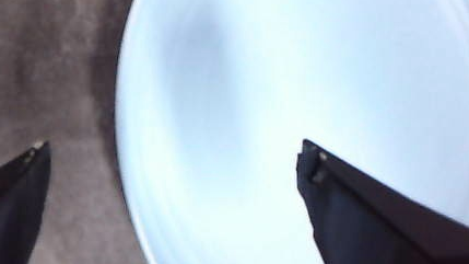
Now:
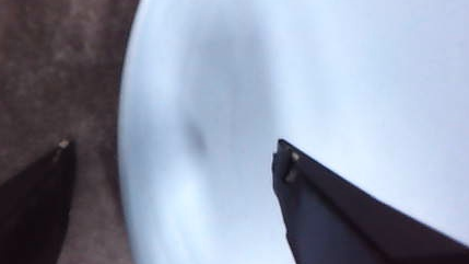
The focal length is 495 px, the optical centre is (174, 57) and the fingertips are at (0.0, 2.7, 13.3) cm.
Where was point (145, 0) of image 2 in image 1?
[136, 5]
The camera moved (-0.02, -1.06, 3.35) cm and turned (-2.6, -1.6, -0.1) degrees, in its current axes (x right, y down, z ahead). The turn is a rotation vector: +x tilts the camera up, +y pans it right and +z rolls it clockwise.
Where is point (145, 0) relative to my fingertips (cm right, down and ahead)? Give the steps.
In image 1: (136, 5)
Lens distortion: small
With the camera's turn undone = (136, 5) rotated by (2.6, 1.6, 0.1) degrees = (150, -18)
Shift in y = -18 - 0 = -18 px
Pixels from centre = -18 - 57 = -75 px
Depth = (focal length * move down - pixels from centre * move ahead) / shift = (495 * (-1.06) - (-75) * 3.35) / (-18) = (-524.7 - (-251.25)) / (-18) = -273.45 / (-18) = 15.2 cm
Right of the camera = (x - centre x) * depth / focal length = (145 - 174) * 15.2 / 495 = -0.9 cm
Down from the camera = (y - centre y) * depth / focal length = (0 - 57) * 15.2 / 495 = -1.8 cm
From the fingertips = (right, down, depth) - fingertips = (-0.9, -1.8, 15.2) - (0.0, 2.7, 13.3) = (-0.9, -4.5, 1.9) cm
If I closed now, would that point be between the fingertips? no
